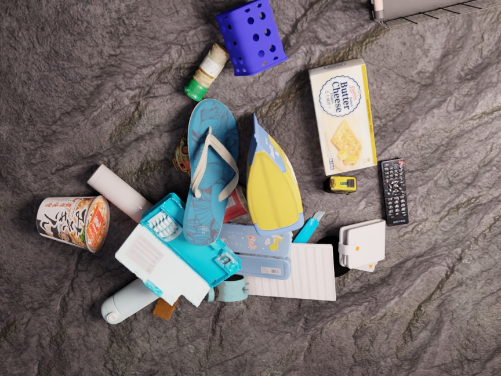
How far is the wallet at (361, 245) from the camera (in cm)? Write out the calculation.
Opposite edges: (368, 220), (368, 271)
Physical size across the line of sight ≈ 11.0 cm
Apparent size = 271 − 220 = 51 px
Focal length ≈ 530 px
Distance from the camera = focal length × physical size / apparent size = 530 × 11.0 / 51 = 114.3 cm
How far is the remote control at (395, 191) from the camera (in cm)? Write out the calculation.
Opposite edges: (391, 159), (398, 225)
Physical size across the line of sight ≈ 13.9 cm
Apparent size = √((398 − 391)² + (225 − 159)²) = 66 px
Distance from the camera = focal length × physical size / apparent size = 530 × 13.9 / 66 = 111.6 cm
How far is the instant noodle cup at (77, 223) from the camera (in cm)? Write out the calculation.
Opposite edges: (36, 222), (109, 222)
Physical size across the line of sight ≈ 15.8 cm
Apparent size = 109 − 36 = 73 px
Distance from the camera = focal length × physical size / apparent size = 530 × 15.8 / 73 = 114.7 cm
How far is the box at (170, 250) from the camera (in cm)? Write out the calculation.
Opposite edges: (143, 216), (214, 286)
Physical size across the line of sight ≈ 21.1 cm
Apparent size = √((214 − 143)² + (286 − 216)²) = 100 px
Distance from the camera = focal length × physical size / apparent size = 530 × 21.1 / 100 = 111.8 cm
